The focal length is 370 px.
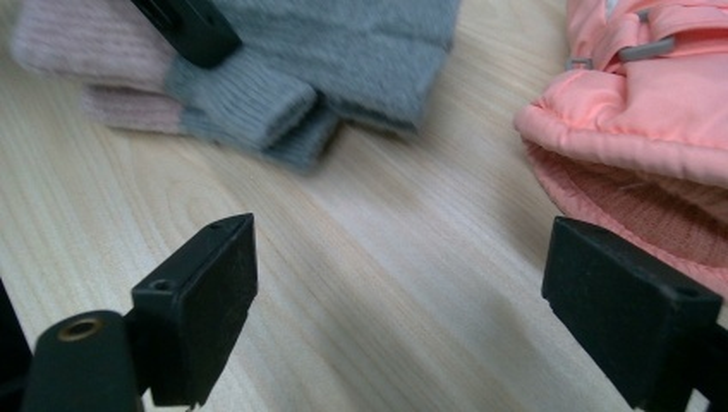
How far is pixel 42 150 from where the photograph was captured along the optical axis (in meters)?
0.170

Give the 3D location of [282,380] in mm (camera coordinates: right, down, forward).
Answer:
(-25, 55, 117)

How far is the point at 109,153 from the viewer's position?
16.5cm

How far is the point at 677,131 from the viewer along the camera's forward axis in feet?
0.292

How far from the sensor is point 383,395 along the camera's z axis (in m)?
0.112

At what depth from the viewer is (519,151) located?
5.70 inches

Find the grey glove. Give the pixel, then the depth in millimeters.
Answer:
(344,42), 140 millimeters

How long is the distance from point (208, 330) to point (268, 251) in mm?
68

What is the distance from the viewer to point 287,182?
5.87 inches

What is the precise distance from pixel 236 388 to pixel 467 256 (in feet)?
0.284

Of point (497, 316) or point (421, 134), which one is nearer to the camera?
point (497, 316)

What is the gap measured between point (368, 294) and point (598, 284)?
0.071 metres

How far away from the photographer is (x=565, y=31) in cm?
17.1

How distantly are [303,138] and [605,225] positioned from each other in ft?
0.360

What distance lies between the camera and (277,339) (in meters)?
0.122

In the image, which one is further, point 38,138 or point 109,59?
point 38,138

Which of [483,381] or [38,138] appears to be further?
[38,138]

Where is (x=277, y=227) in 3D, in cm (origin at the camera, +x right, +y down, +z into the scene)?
(-3.2, 0.8, 14.1)
